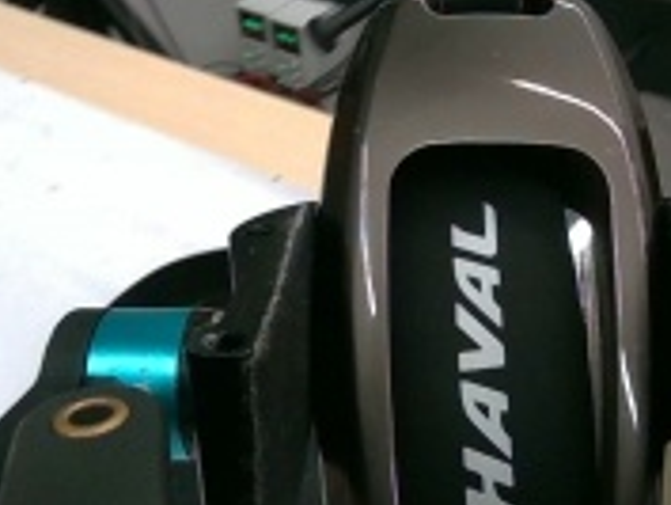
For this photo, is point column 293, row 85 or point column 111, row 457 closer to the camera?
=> Point column 111, row 457.
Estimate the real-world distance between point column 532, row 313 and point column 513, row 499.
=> 1.9 cm.
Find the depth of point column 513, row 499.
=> 8.5 cm.
